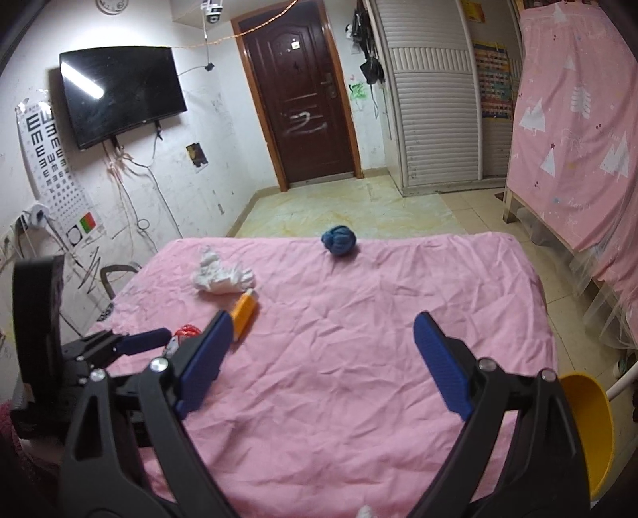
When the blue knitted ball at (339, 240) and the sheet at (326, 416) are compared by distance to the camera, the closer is the sheet.
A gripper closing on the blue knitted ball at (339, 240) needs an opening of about 3.4 cm.
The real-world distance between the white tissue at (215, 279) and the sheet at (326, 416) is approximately 18.7 cm.
